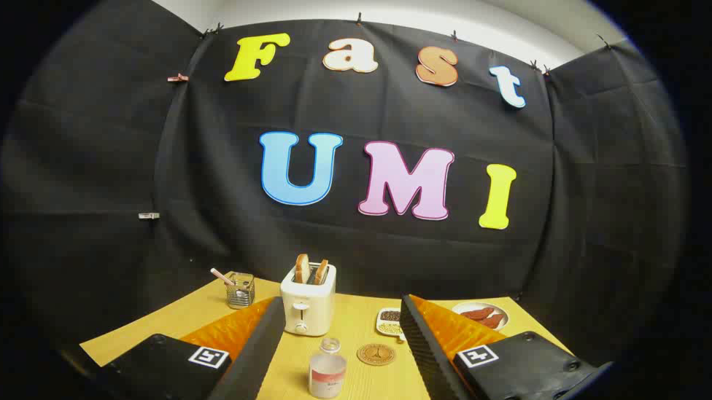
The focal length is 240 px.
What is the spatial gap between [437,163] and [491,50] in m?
0.790

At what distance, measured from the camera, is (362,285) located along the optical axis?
86.4cm

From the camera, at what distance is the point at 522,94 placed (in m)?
0.827

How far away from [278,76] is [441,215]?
0.897m

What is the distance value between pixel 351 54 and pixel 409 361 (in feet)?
3.845

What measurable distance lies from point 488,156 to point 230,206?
1.039 meters

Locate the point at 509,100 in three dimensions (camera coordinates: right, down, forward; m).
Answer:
(0.696, -0.514, 0.819)

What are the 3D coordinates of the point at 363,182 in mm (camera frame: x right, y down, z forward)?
(27, -71, 844)

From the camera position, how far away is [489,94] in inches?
32.69

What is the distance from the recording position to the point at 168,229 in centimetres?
78.1

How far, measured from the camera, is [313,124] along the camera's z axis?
825mm

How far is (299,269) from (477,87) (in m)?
1.049

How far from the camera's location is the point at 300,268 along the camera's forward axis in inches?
22.29

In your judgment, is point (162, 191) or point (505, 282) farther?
point (505, 282)

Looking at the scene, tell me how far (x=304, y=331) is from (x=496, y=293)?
89.0cm

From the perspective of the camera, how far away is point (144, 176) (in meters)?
0.676

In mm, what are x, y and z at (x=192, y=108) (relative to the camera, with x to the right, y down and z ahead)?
(-684, -451, 765)

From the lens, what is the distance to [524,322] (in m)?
0.511

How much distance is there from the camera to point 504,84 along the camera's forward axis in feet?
2.665
